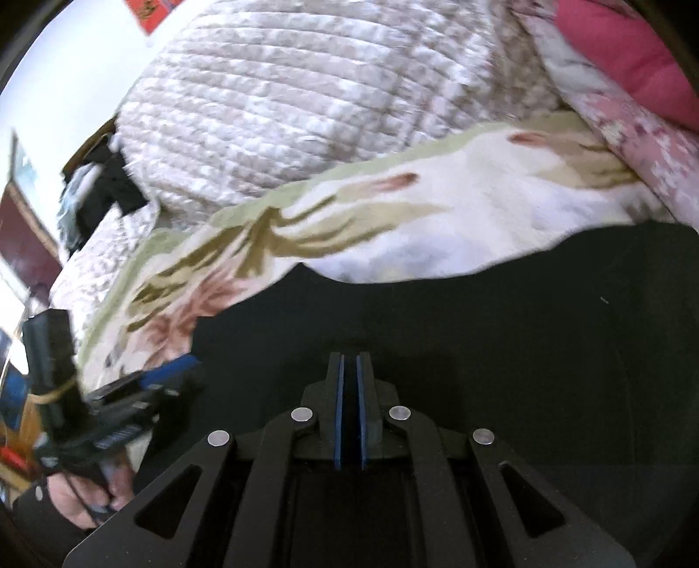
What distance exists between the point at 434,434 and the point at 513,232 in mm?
164

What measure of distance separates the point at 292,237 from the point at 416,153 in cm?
19.9

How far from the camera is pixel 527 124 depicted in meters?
0.247

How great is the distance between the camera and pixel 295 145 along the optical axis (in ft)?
1.287

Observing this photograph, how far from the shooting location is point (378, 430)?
0.072m

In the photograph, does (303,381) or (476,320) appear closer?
(476,320)

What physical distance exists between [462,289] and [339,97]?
35.6cm

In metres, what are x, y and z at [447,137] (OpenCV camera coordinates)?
(0.141, -0.220, 0.315)

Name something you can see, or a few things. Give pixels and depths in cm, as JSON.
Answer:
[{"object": "pants", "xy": [503, 315], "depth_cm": 11.7}]

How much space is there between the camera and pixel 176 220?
0.552m

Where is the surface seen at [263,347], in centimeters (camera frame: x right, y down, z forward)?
(-5.9, 3.8, 18.3)

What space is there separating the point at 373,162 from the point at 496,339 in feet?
1.034

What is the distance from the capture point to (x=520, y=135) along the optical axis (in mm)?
220

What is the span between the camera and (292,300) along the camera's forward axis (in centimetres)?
20.0

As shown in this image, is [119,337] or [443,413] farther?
[119,337]

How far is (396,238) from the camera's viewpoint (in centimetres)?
21.4

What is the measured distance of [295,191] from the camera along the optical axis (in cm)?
39.4

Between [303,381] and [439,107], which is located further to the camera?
[439,107]
